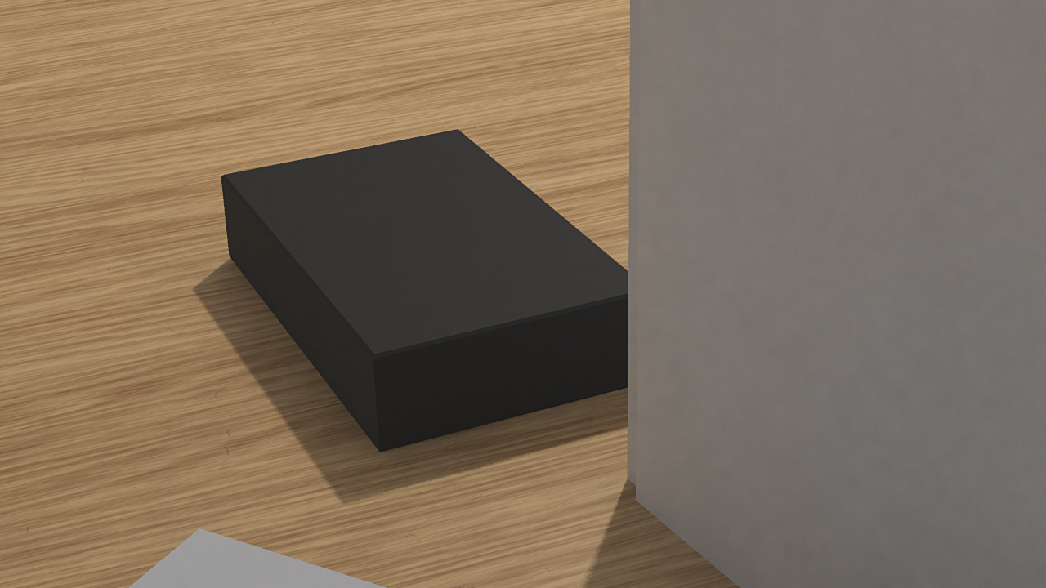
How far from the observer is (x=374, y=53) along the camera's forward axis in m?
0.70

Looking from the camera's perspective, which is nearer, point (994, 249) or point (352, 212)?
point (994, 249)

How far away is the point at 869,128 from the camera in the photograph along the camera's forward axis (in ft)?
1.04

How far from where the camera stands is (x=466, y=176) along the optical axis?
0.53m

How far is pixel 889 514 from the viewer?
0.34 meters

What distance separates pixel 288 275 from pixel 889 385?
0.20 meters

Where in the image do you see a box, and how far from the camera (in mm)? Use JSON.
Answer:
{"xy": [429, 285], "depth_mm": 465}

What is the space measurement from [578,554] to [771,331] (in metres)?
0.08

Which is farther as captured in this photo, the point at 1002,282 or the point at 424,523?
the point at 424,523

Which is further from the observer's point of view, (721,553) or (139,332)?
(139,332)

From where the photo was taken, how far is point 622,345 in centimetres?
46.4

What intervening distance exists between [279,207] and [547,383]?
0.10m

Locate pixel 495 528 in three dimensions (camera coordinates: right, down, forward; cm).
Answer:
(-0.6, 5.3, 41.6)

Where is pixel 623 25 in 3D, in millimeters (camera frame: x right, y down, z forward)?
(39, -105, 721)

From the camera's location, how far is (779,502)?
0.37 meters

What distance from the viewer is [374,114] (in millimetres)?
643

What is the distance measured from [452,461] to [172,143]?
22.7 centimetres

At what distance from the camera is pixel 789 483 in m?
0.37
